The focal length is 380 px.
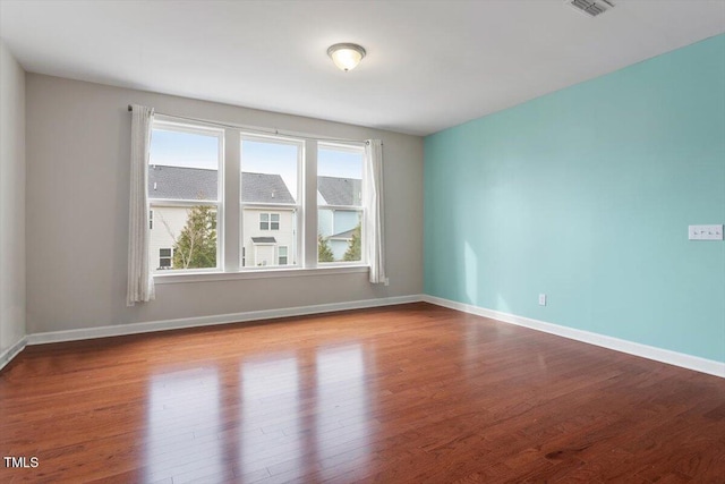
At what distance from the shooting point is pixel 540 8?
2.64 metres

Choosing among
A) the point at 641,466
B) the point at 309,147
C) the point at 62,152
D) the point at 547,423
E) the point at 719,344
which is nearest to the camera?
the point at 641,466

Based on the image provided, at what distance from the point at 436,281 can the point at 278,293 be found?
8.02ft

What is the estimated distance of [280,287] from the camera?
499 centimetres

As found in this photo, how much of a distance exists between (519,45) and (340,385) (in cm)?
308

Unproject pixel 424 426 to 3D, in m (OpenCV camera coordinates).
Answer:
(0.35, 1.04, 2.14)

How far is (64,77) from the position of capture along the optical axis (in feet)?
12.4

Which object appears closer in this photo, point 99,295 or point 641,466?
point 641,466

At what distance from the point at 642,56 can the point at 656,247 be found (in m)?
1.68

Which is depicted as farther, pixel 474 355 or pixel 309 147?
pixel 309 147

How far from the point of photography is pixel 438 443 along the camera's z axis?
1970 millimetres

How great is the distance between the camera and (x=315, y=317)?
16.1 ft

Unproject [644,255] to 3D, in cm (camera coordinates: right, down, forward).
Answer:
(253, 12, 340)

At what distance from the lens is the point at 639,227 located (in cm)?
343

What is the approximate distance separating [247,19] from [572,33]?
8.19ft

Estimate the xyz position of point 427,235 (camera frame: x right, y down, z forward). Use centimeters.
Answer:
(105, -11, 607)

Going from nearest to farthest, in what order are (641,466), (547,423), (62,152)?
1. (641,466)
2. (547,423)
3. (62,152)

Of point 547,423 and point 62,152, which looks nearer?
point 547,423

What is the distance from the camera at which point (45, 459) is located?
5.96 feet

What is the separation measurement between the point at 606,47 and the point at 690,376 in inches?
107

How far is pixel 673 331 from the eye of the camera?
3.21 metres

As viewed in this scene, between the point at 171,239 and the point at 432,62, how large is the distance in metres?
3.42

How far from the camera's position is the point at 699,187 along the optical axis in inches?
120
